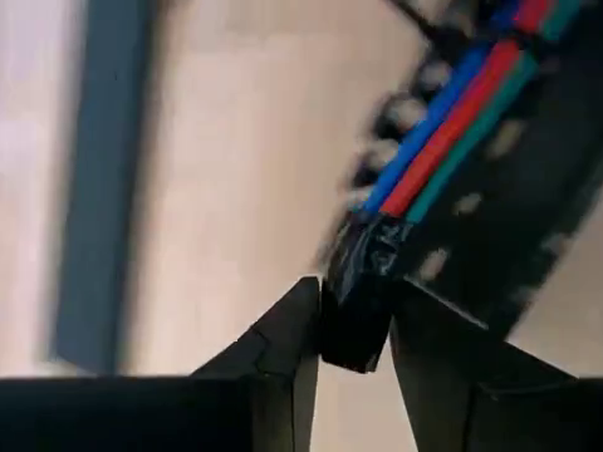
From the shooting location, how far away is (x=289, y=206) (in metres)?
0.169

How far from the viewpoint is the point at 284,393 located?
0.176 ft

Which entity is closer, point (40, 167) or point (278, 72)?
point (278, 72)

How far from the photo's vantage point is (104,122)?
0.213 meters

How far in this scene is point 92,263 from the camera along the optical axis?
0.697 feet

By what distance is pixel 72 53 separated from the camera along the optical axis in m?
0.231

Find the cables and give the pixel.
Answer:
(358,288)

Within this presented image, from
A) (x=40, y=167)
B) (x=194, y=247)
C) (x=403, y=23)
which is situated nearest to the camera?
(x=403, y=23)

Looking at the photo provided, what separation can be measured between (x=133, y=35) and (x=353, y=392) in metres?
0.196

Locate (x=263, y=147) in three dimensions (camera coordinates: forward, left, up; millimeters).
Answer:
(176, 16, 34)

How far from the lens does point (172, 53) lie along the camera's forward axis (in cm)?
19.8

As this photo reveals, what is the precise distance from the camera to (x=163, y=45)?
20.0cm

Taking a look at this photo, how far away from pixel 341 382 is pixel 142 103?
160 millimetres

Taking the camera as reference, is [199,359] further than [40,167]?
No

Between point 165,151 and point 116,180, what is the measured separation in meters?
0.031

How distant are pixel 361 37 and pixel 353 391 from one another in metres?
0.137

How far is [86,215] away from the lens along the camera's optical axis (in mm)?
217

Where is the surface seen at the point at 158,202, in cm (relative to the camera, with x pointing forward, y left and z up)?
(19.8, 6.8, 1.1)
